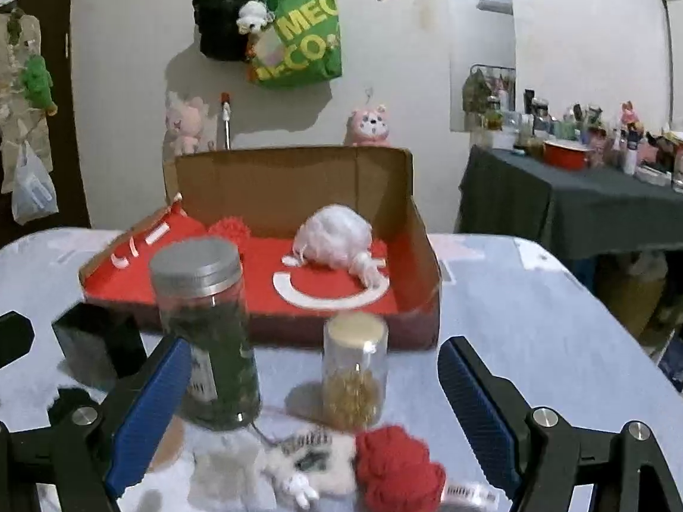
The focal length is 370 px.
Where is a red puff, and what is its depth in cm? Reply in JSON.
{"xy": [398, 475], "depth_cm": 16.3}
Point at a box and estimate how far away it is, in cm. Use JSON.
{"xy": [425, 242], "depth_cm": 35.2}
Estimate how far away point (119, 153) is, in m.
1.54
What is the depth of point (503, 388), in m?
0.08
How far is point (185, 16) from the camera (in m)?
1.28
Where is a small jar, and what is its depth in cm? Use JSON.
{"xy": [353, 368], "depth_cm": 20.8}
